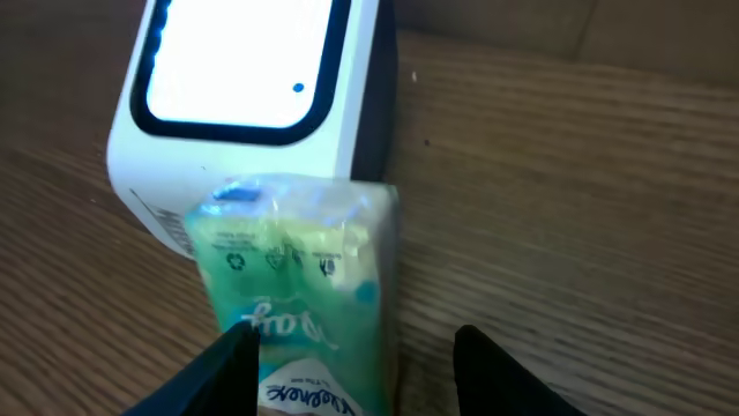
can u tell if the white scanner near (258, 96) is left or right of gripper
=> Left.
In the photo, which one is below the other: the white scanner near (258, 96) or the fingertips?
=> The fingertips.
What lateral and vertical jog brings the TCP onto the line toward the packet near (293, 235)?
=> 1.6 centimeters to the left; 3.1 centimeters up.
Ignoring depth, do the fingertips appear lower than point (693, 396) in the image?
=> No.
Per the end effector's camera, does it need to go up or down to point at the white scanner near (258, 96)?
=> Up.
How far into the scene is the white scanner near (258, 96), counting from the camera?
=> Around 11.7 centimeters.
